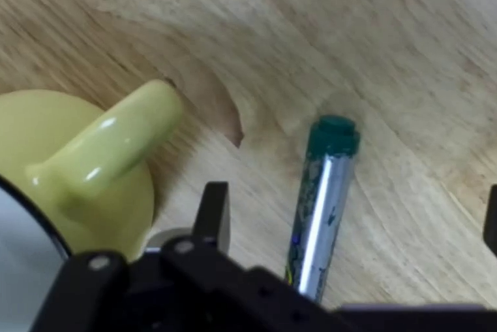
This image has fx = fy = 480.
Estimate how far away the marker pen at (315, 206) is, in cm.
19.2
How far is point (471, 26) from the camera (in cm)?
18.1
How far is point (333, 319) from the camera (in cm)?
8.4
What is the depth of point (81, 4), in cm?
18.4
